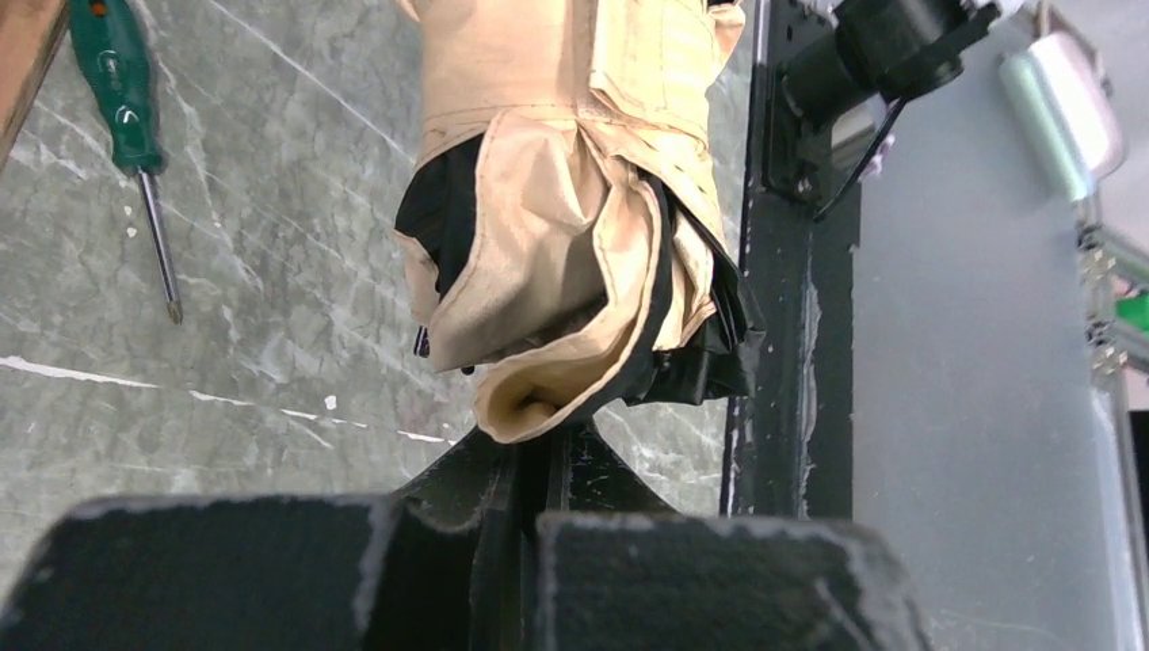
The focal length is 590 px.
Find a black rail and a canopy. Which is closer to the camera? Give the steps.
Black rail: at (793, 339), depth ~ 45.2 cm
Canopy: at (569, 204), depth ~ 9.2 cm
Comparison: 9.2 < 45.2
Answer: canopy
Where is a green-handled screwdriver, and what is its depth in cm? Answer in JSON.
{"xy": [122, 95], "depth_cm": 26.6}
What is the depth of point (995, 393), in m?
0.56
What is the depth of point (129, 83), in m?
0.27
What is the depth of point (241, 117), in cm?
30.6
